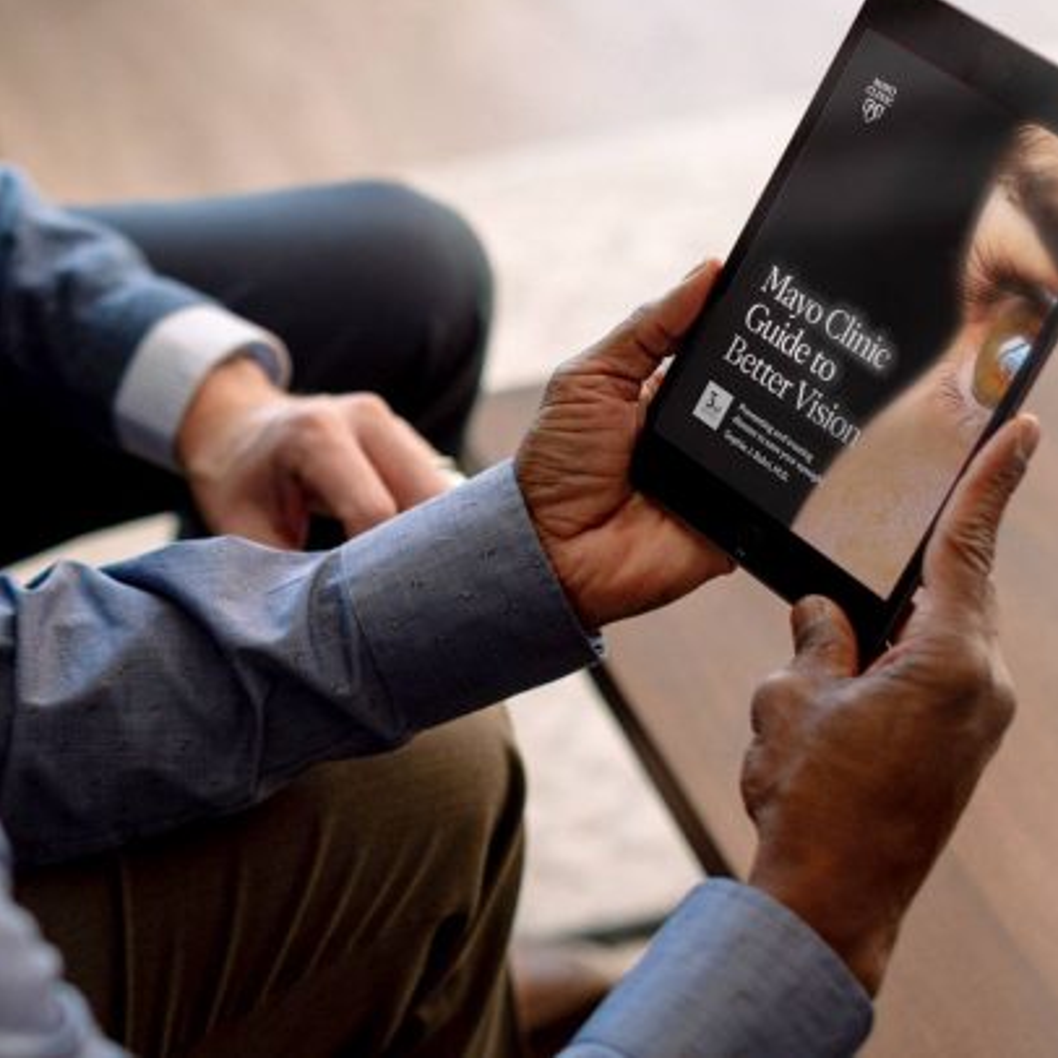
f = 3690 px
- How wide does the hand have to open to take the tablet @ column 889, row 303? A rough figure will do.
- 0.1 m
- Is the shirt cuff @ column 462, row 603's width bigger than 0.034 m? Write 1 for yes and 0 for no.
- 1
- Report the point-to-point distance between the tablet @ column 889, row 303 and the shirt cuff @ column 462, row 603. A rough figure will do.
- 0.2 m
